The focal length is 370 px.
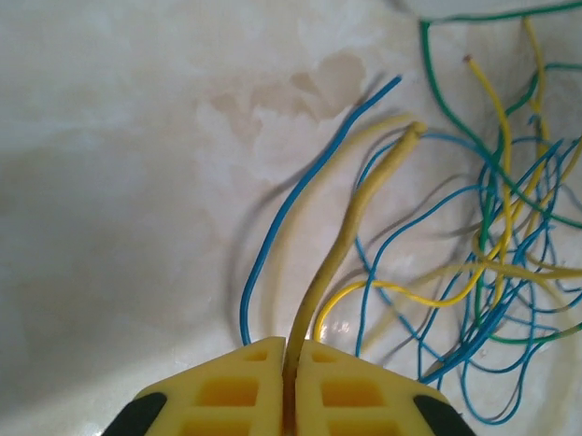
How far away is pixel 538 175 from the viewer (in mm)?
219

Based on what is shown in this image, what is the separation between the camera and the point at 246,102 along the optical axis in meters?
0.14

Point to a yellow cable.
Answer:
[345, 238]

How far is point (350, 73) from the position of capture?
0.16 metres

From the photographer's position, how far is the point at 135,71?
0.12 m

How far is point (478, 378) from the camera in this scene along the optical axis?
0.664ft

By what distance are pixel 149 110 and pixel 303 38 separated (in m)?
0.07

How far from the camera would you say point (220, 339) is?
0.13 m

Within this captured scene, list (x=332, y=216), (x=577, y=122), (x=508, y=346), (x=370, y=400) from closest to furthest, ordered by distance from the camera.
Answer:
(x=370, y=400), (x=332, y=216), (x=508, y=346), (x=577, y=122)

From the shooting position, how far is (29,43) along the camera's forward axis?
106mm

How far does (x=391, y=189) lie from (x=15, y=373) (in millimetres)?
157

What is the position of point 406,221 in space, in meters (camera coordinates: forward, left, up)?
(0.178, -0.056, -0.002)

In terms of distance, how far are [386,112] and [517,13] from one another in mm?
132

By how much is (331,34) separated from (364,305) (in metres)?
0.12

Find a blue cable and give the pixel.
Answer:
(286, 204)

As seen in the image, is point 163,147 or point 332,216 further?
point 332,216

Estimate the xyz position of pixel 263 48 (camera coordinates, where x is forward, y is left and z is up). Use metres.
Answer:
(0.143, 0.011, 0.066)

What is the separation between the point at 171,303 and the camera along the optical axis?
0.12 meters

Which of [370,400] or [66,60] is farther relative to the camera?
[66,60]
